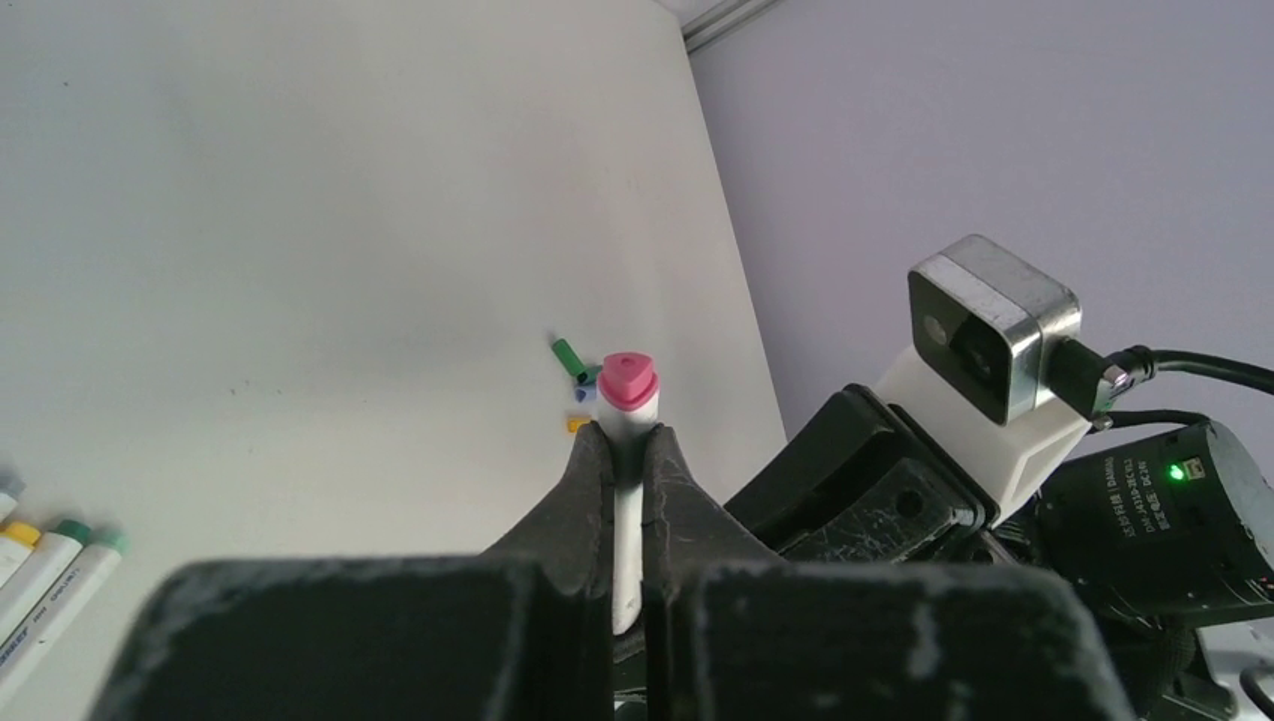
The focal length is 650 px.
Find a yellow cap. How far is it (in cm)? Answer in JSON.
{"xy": [20, 532], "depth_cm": 23.6}
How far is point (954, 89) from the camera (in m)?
0.72
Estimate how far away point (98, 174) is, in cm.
28.8
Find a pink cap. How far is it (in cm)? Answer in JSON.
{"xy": [630, 379], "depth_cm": 12.6}
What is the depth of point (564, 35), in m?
0.62
